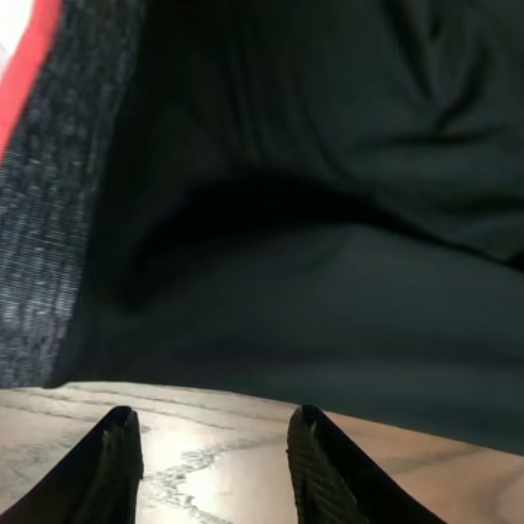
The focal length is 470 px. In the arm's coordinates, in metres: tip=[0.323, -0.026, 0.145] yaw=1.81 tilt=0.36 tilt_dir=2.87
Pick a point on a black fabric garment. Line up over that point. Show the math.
Black fabric garment: at (363, 259)
Where the gripper would land: (161, 286)
Gap right in the picture ≈ 0.111 m
Gap up in the picture ≈ 0.011 m
Picture right, in the arm's axes = (cos(yaw), sin(yaw)) = (cos(1.81), sin(1.81)) = (-0.237, 0.972)
Picture up, in the arm's axes = (-sin(yaw), cos(yaw)) = (-0.972, -0.237)
Move = gap right · picture right + gap up · picture up = 0.111 · (-0.237, 0.972) + 0.011 · (-0.972, -0.237) = (-0.037, 0.105) m
Target = tip + move = (0.323, -0.026) + (-0.037, 0.105) = (0.286, 0.079) m
Distance to move = √((-0.037)² + 0.105²) = 0.111 m
Lined up already (within 0.02 m)? 0.111 ≥ 0.02, so no
